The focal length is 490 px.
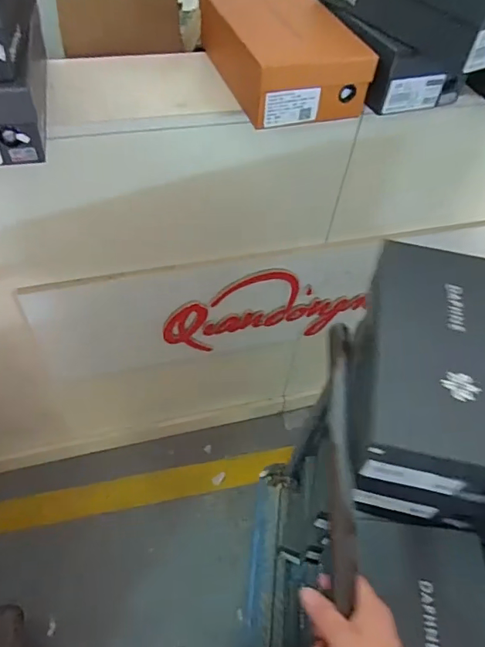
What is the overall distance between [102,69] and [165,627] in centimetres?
119.8

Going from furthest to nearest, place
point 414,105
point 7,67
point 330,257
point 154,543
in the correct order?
1. point 154,543
2. point 330,257
3. point 414,105
4. point 7,67

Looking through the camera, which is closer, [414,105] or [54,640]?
[414,105]

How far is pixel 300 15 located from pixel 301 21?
0.73 inches

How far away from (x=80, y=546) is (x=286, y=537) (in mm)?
527

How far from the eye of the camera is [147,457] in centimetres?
145.3

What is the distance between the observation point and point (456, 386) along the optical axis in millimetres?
520

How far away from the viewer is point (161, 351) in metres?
1.259

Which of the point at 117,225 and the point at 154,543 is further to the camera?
the point at 154,543

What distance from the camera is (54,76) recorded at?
80.4cm

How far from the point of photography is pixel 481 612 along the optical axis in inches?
22.47

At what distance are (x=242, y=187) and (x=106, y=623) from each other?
3.439ft

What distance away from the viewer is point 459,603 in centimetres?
57.4

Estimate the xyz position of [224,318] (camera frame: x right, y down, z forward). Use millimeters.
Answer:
(-40, -11, 1066)

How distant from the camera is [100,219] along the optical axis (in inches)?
37.80

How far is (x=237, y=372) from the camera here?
4.647 feet

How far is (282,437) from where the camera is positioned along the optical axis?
1.510 m

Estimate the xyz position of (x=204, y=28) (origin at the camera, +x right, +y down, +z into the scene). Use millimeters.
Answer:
(-63, -484, 812)

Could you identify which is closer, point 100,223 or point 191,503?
point 100,223

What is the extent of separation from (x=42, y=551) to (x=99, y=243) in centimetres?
77.6

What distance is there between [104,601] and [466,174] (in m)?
1.357

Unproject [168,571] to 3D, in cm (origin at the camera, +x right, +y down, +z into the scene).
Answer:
(-18.6, 62.6, 123.1)

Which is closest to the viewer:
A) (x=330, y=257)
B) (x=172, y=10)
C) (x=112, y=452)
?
(x=172, y=10)
